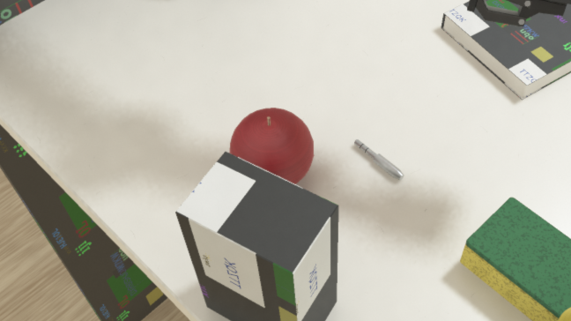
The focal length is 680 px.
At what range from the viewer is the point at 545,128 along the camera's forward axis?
0.706m

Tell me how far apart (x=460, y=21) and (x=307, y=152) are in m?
0.276

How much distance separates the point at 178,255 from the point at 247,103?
195 mm

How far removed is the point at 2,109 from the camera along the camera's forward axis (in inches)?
29.92

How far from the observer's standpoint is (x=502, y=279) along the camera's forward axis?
22.71 inches

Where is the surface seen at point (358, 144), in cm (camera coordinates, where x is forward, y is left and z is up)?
(69.7, -7.5, 1.7)

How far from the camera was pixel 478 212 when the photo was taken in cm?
65.0

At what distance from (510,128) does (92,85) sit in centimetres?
46.7

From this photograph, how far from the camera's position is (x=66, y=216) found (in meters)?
1.143

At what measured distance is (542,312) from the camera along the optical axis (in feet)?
1.837

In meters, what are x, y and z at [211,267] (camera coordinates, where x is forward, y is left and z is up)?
(0.523, 0.057, -0.082)

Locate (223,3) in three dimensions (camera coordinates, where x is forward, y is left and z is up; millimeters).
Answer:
(850, 78, 198)

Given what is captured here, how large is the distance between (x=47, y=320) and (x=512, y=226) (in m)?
1.239

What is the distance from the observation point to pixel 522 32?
2.492 feet

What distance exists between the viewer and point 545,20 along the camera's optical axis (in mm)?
769

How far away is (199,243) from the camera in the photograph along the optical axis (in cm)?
49.9

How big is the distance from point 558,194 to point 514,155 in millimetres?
59
